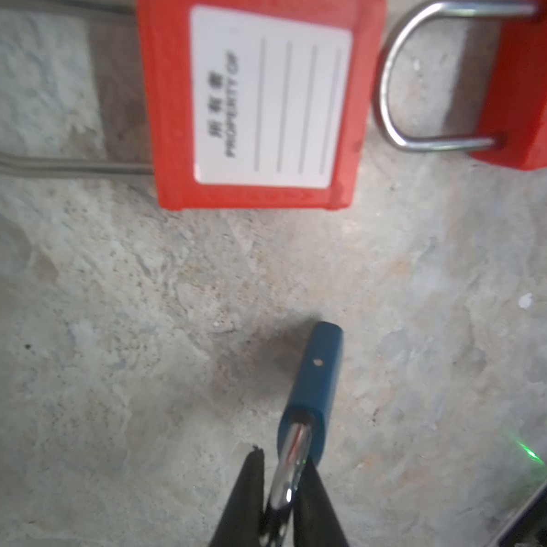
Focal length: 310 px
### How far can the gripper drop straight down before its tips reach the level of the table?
0.034 m

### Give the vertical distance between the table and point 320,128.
0.020 m

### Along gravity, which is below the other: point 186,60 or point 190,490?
point 190,490

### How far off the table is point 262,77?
0.020 m

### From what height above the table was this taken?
0.088 m

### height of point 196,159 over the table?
0.020 m

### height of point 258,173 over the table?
0.020 m

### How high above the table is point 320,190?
0.020 m

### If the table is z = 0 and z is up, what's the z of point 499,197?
0.000 m

